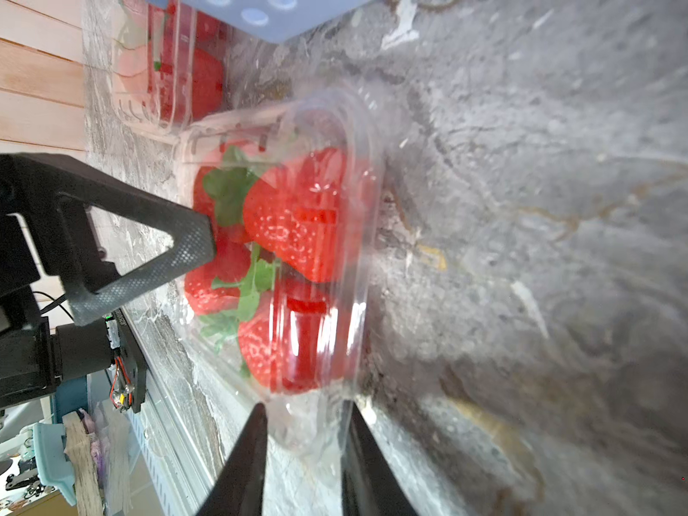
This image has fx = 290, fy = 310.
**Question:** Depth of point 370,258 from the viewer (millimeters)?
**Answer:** 105 millimeters

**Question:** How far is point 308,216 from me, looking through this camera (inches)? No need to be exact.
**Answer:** 3 inches

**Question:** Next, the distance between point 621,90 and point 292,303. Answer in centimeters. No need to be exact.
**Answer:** 9 centimeters

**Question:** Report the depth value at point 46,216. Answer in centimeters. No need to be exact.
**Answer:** 9 centimeters

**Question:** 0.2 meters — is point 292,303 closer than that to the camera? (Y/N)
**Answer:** Y

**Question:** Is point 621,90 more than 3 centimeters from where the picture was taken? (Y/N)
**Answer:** Y

